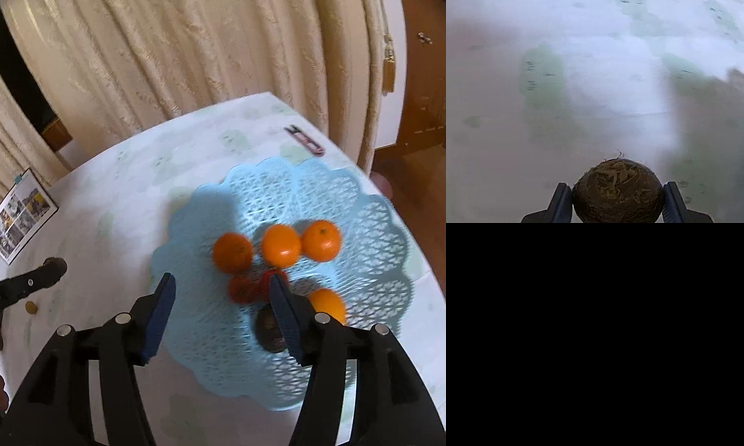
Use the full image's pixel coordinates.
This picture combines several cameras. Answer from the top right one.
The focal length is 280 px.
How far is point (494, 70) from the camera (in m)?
0.236
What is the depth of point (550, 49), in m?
0.262
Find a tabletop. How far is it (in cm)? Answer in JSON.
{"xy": [538, 36], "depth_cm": 26.6}
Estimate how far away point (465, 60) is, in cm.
23.4
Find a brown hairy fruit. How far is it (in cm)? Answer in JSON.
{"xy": [618, 199], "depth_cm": 10.7}
